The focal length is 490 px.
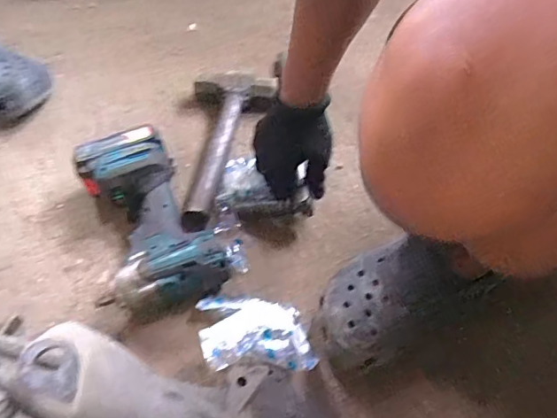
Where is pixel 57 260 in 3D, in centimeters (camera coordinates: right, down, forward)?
(-27.3, 6.4, 61.8)

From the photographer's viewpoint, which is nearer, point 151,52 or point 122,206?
point 122,206

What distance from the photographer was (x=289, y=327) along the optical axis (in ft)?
1.744

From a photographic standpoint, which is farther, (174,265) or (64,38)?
(64,38)

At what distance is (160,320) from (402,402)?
0.898 feet

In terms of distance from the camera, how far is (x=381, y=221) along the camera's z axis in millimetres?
620

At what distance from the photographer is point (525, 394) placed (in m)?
0.498

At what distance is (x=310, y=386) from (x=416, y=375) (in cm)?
11.2

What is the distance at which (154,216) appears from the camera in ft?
1.932

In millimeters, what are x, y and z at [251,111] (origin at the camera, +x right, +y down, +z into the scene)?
(-39, -145, 737)

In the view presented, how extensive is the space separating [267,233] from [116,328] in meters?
0.208

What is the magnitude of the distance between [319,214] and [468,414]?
0.283m

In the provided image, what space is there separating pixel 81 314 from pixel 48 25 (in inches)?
23.22

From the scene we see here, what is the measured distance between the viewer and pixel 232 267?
0.592m

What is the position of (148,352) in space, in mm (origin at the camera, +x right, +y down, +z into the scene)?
(-139, 153, 533)

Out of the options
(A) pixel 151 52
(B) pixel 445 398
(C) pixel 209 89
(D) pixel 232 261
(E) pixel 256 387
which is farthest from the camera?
(A) pixel 151 52

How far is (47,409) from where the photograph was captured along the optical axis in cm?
28.8

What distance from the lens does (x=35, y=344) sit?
308 mm

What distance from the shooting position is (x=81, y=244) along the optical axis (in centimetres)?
63.1

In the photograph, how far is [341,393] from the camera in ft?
1.651

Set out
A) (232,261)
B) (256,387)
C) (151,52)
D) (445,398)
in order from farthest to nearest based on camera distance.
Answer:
(151,52) > (232,261) > (445,398) > (256,387)

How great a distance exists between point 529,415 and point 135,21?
2.825 feet

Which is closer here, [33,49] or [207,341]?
[207,341]
